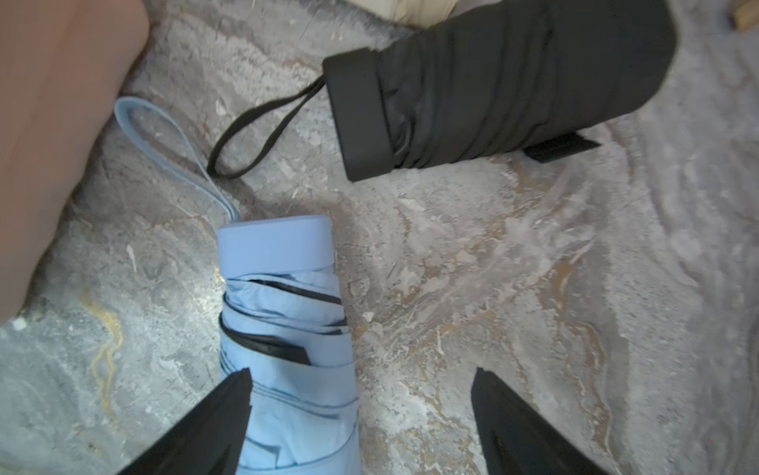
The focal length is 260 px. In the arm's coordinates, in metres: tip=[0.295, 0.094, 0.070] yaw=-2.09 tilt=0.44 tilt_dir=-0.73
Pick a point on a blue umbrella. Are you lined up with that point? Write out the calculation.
Blue umbrella: at (287, 329)
Spot straight below the gripper: (356, 324)
Offset right in the picture ≈ -0.032 m
Offset up in the picture ≈ 0.012 m
Picture right, in the arm's axes = (cos(yaw), sin(yaw)) = (cos(-2.09), sin(-2.09)) = (-0.496, -0.868)
Picture up, in the arm's axes = (-sin(yaw), cos(yaw)) = (0.868, -0.496)
Move = offset right × picture right + offset up × picture up = -0.032 × (-0.496, -0.868) + 0.012 × (0.868, -0.496) = (0.026, 0.022) m
Target = tip + move = (0.295, 0.094) + (0.026, 0.022) = (0.321, 0.116) m
Length of the move = √(0.026² + 0.022²) = 0.034 m
Lined up (within 0.02 m)? 0.034 ≥ 0.02, so no
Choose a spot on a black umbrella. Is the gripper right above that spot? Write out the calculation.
Black umbrella: at (513, 81)
Spot straight below the gripper: (356, 324)
Offset right in the picture ≈ 0.068 m
Offset up in the picture ≈ 0.113 m
Picture right, in the arm's axes = (cos(yaw), sin(yaw)) = (cos(-2.09), sin(-2.09)) = (-0.496, -0.868)
Picture up, in the arm's axes = (-sin(yaw), cos(yaw)) = (0.868, -0.496)
Move = offset right × picture right + offset up × picture up = 0.068 × (-0.496, -0.868) + 0.113 × (0.868, -0.496) = (0.064, -0.115) m
Target = tip + move = (0.295, 0.094) + (0.064, -0.115) = (0.359, -0.021) m
Length of the move = √(0.064² + (-0.115)²) = 0.132 m
Lined up (within 0.02 m)? 0.132 ≥ 0.02, so no
